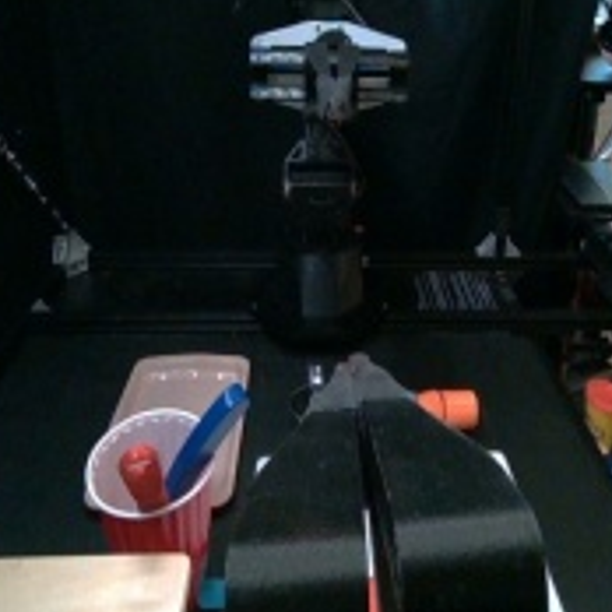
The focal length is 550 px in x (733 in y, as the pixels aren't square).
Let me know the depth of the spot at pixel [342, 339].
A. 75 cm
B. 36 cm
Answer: A
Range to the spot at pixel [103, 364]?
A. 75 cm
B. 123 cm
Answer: A
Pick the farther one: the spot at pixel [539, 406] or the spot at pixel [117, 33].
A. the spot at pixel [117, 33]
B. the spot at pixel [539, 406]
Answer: A
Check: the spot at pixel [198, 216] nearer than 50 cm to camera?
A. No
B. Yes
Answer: A
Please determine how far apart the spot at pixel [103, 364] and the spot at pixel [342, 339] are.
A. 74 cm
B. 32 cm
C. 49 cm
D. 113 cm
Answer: B
